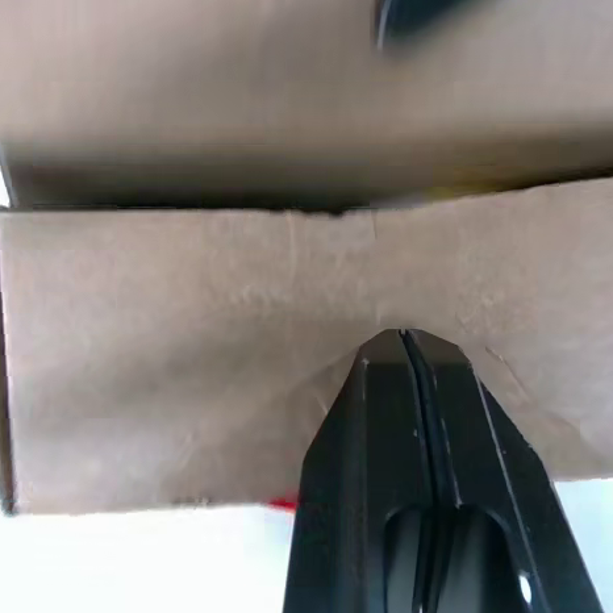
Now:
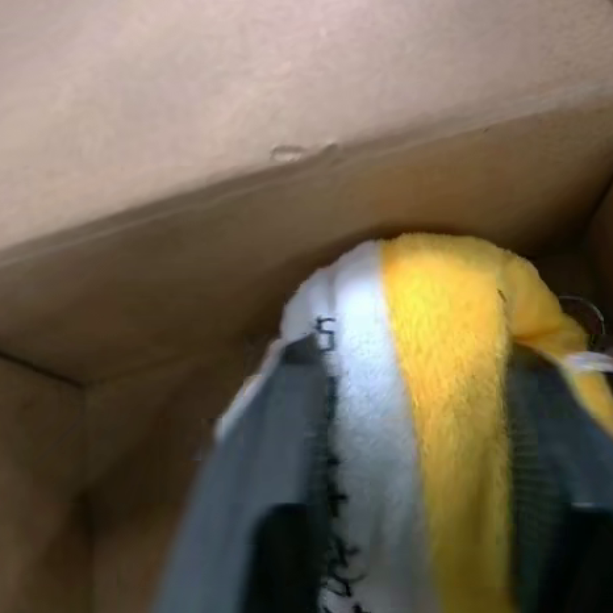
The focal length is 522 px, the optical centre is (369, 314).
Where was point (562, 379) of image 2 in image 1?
on the gripper
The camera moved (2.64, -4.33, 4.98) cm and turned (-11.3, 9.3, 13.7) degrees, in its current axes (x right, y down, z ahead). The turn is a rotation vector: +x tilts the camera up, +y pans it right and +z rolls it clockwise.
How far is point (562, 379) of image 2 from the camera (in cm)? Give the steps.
Match in image 1: it moves with the camera, so can't triangulate
Depth by eye ≈ 7.3 cm
